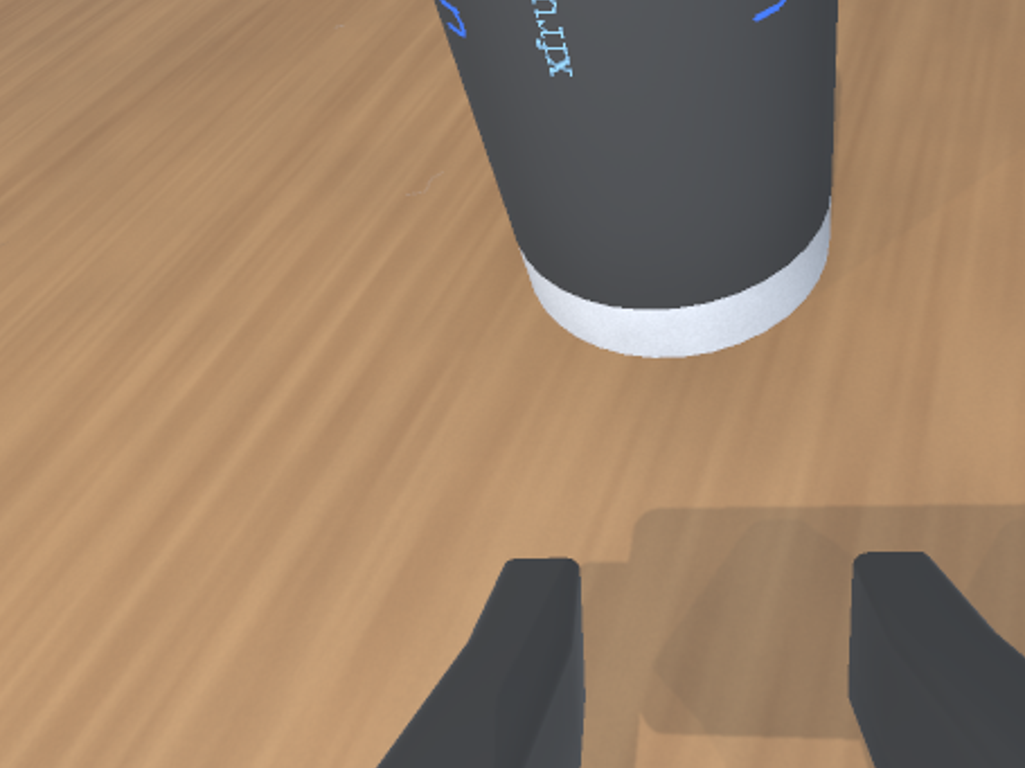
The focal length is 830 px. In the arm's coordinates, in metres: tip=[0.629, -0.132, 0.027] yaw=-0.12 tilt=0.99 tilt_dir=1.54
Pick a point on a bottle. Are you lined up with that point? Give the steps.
Bottle: pixel (636, 10)
Where the gripper would land if lowered straight down: (727, 693)
Error right in the picture ≈ -0.002 m
Error up in the picture ≈ 0.064 m
Picture right, in the arm's axes = (cos(yaw), sin(yaw)) = (cos(-0.12), sin(-0.12)) = (0.993, -0.120)
Picture up, in the arm's axes = (-sin(yaw), cos(yaw)) = (0.120, 0.993)
Move = error right × picture right + error up × picture up = -0.002 × (0.993, -0.120) + 0.064 × (0.120, 0.993) = (0.006, 0.064) m
Target = tip + move = (0.629, -0.132) + (0.006, 0.064) = (0.635, -0.068) m
Length of the move = √(0.006² + 0.064²) = 0.064 m
Lined up (within 0.02 m)? 0.064 ≥ 0.02, so no
